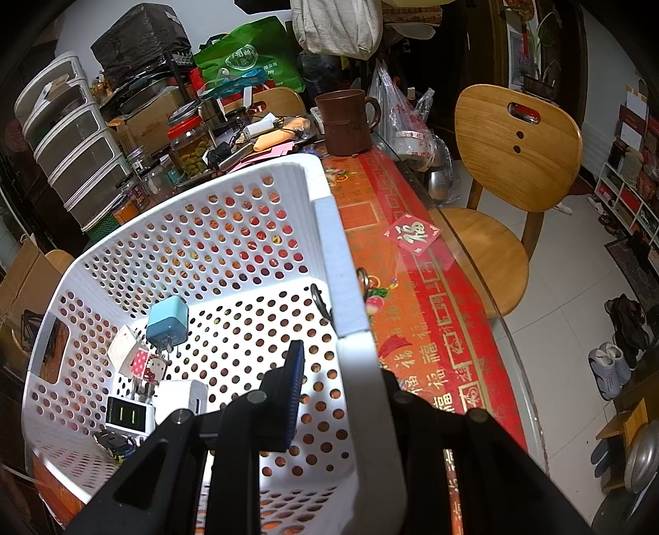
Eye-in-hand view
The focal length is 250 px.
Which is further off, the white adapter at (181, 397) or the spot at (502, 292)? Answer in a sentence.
Seen from the camera, of the white adapter at (181, 397) and the spot at (502, 292) the further one is the spot at (502, 292).
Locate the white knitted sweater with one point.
No white knitted sweater in view, so I can't say.
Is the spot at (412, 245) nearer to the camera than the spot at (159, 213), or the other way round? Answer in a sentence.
Between the spot at (412, 245) and the spot at (159, 213), the nearer to the camera turns out to be the spot at (159, 213).
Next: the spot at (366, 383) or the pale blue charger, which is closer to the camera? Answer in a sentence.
From the camera's viewpoint, the closer of the spot at (366, 383) and the pale blue charger is the spot at (366, 383).
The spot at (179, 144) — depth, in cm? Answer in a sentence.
Along the camera's viewing axis, the spot at (179, 144) is 43.9 centimeters out.
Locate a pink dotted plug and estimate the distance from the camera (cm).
(141, 361), 18.5 centimeters
